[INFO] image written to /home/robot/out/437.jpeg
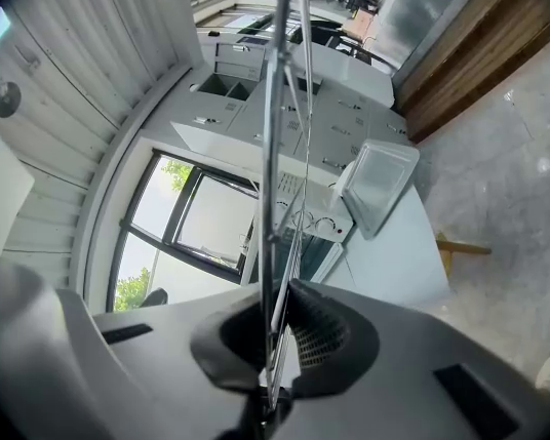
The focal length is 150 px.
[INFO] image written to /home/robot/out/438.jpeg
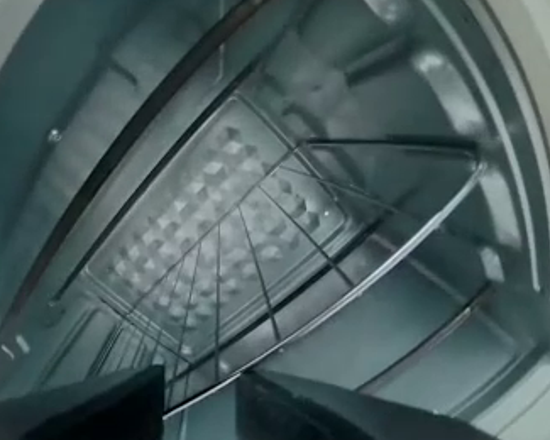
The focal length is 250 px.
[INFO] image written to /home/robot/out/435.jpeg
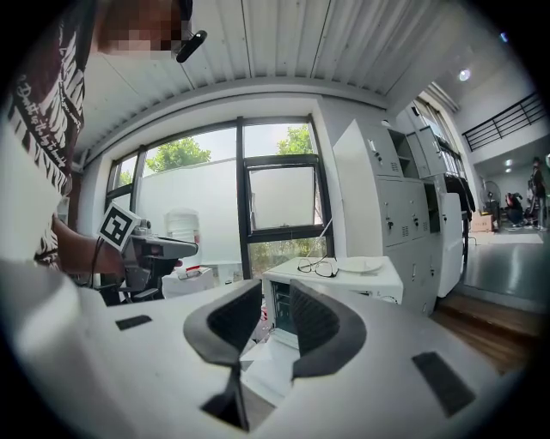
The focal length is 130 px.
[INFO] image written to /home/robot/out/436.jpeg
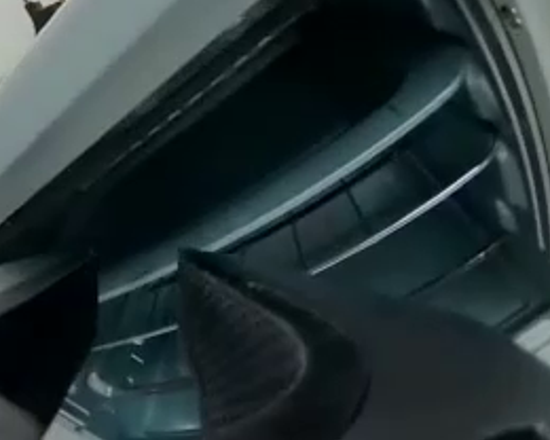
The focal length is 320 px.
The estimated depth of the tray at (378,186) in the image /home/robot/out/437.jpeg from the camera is 0.348 metres.
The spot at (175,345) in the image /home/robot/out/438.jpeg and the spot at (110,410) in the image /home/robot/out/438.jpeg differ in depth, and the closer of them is the spot at (110,410) in the image /home/robot/out/438.jpeg.
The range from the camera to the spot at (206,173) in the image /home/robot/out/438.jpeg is 0.281 metres.
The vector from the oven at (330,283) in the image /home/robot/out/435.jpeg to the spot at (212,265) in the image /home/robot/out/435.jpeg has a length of 1.381 metres.
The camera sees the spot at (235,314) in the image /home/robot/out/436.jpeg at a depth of 0.088 metres.
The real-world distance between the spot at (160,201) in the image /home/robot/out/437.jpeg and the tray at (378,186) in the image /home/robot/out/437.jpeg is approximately 1.976 metres.
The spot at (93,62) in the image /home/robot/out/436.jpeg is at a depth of 0.048 metres.
